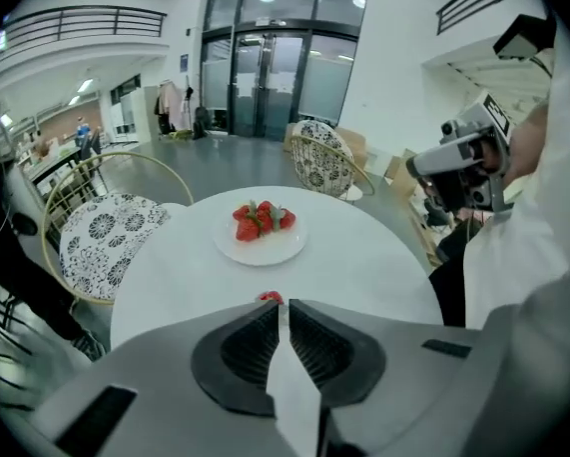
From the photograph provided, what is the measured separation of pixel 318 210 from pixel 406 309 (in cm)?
23.4

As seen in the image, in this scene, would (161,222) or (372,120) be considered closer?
(161,222)

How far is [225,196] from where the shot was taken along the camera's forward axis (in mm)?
305

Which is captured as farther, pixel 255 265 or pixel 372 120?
pixel 372 120

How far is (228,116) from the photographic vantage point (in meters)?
2.85

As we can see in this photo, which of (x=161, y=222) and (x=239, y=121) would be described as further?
(x=239, y=121)

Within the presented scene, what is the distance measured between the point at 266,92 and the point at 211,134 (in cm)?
162.4

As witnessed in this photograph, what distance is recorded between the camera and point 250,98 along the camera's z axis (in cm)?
258.3

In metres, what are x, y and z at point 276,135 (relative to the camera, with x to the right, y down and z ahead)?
(-0.197, -2.062, 3.036)

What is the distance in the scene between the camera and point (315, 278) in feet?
0.65

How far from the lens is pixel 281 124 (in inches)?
112.29

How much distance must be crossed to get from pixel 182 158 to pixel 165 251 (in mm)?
2743

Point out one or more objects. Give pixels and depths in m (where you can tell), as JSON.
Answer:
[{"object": "plate", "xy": [262, 254], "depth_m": 0.203}, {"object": "loose strawberry", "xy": [270, 297]}]

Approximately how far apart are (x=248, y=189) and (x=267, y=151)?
8.630 feet

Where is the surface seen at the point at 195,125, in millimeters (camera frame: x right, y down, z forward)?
(-1991, -2292, 2678)

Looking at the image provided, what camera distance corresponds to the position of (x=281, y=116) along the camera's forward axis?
2.74m

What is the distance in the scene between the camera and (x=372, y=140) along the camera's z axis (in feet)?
7.79

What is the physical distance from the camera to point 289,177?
2009 millimetres
